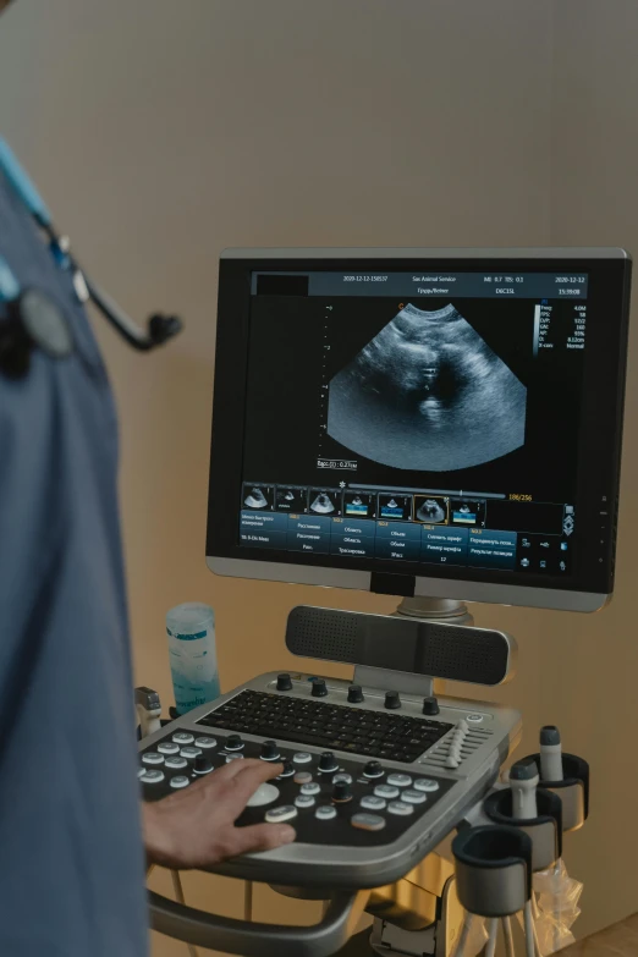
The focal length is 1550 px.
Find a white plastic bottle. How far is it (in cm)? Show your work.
Position in the image: (192, 655)
Edges: (190, 601), (194, 707)
Span in pixels = sqrt((194 - 190)^2 + (707 - 601)^2) = 106 px
Actual span ≈ 11.1 cm
Distance = focal length * actual span / span in pixels = 1550 * 11.1 / 106 = 162.3 cm
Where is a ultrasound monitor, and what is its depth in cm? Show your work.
Position in the image: (419, 421)
Edges: (214, 413), (621, 428)
Span in pixels = sqrt((621 - 214)^2 + (428 - 413)^2) = 407 px
Actual span ≈ 42.1 cm
Distance = focal length * actual span / span in pixels = 1550 * 42.1 / 407 = 160.3 cm
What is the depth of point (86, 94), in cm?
180.2
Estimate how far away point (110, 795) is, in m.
0.963
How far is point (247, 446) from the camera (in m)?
1.670
